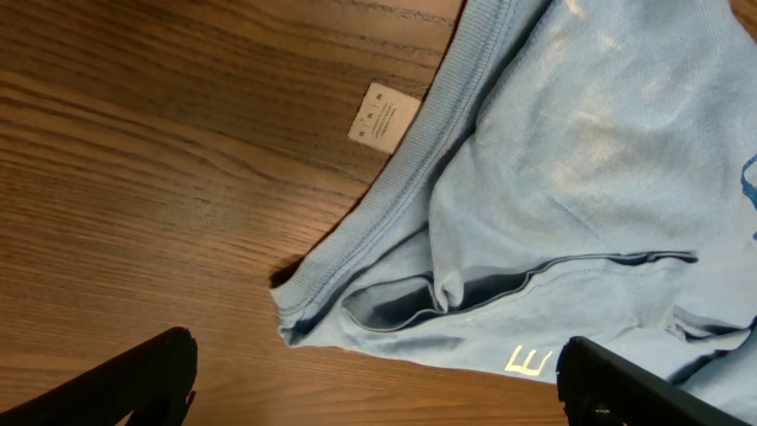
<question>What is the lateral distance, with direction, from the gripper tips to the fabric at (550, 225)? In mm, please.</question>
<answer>88 mm right, more or less.</answer>
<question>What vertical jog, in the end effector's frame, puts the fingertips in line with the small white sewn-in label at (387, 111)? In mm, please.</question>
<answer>Move 39 mm up.</answer>
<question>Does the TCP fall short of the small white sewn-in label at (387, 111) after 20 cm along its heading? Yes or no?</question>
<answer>no</answer>
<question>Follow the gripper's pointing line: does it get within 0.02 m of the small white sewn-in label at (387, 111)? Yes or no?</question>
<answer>no</answer>
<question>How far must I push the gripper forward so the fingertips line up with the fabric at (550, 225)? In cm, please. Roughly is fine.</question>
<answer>10 cm more.</answer>
